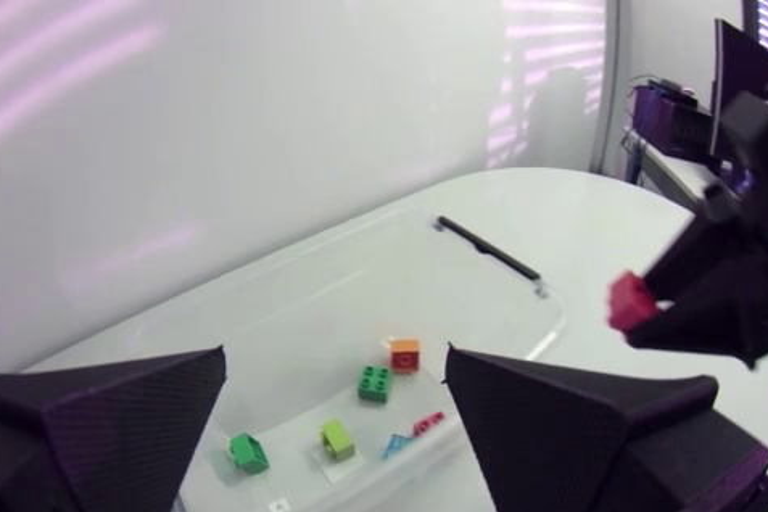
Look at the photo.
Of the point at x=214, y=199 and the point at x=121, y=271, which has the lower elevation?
The point at x=121, y=271
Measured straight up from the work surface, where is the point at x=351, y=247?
16.6 cm
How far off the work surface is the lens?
35.1 cm
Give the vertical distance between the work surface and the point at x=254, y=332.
13.1 cm
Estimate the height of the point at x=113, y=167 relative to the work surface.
23.0 cm
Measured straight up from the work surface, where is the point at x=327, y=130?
17.1 cm
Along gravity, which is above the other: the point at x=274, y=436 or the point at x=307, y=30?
The point at x=307, y=30
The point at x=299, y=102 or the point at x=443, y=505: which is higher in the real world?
The point at x=299, y=102
